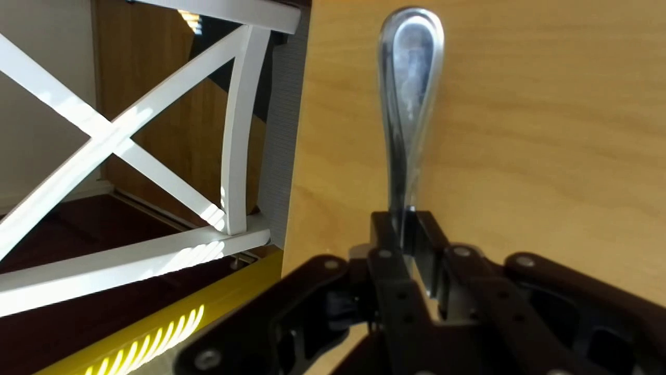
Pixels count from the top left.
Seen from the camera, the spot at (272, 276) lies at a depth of 0.88 m.
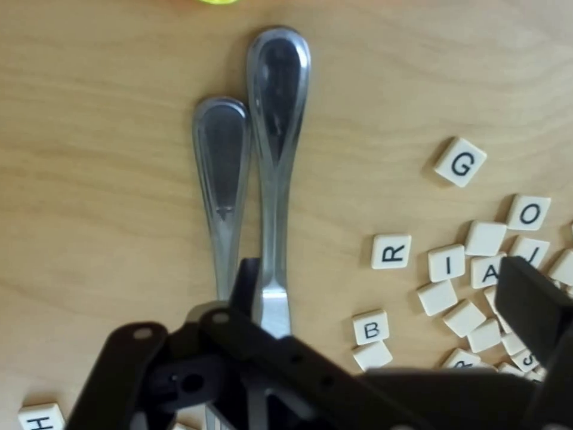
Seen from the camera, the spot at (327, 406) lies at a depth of 0.08 m.
